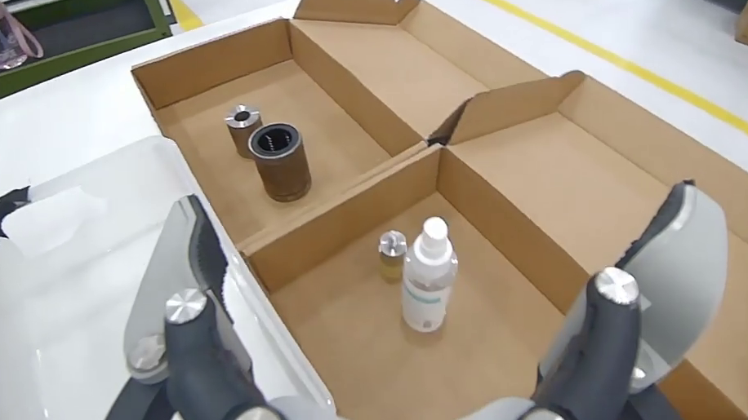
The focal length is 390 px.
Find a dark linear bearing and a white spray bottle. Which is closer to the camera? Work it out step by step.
Dark linear bearing: at (281, 160), depth ≈ 37.8 cm
White spray bottle: at (428, 288), depth ≈ 28.1 cm
Comparison: 28.1 < 37.8
Closer to the camera: white spray bottle
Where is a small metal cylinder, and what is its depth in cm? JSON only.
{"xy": [242, 130], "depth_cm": 42.7}
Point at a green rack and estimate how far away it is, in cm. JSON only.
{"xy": [73, 10], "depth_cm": 99.1}
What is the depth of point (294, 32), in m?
0.55
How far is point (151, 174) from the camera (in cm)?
36.0
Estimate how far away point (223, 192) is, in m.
0.42
